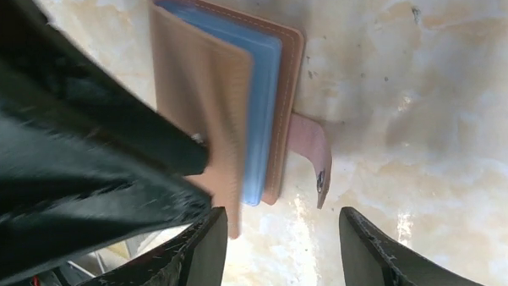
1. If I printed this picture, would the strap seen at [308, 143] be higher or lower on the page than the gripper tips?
Higher
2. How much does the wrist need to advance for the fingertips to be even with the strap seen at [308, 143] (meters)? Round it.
Approx. 0.05 meters
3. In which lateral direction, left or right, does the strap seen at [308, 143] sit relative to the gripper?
Right
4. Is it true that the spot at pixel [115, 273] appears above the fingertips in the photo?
No
